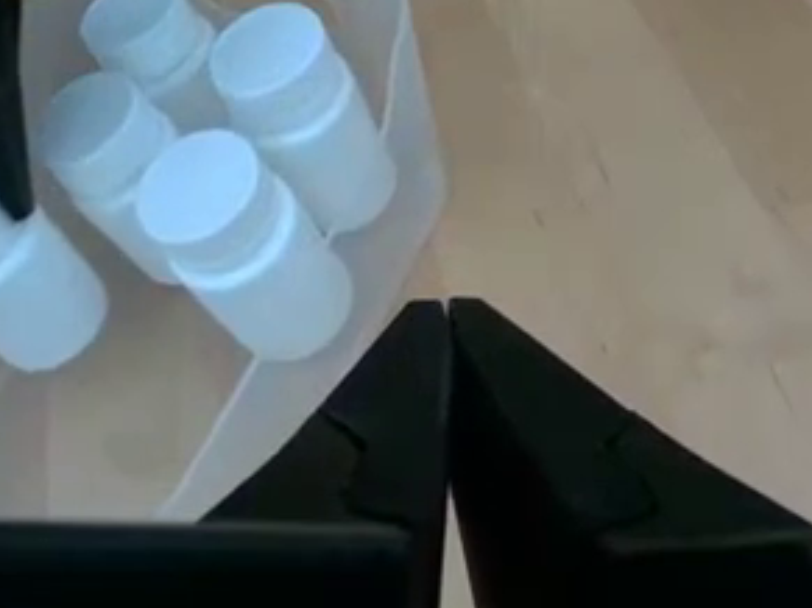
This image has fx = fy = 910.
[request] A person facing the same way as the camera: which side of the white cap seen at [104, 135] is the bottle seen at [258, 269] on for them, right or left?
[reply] Right.
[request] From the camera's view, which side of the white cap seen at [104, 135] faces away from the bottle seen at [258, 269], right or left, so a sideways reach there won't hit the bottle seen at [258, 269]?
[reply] Left.
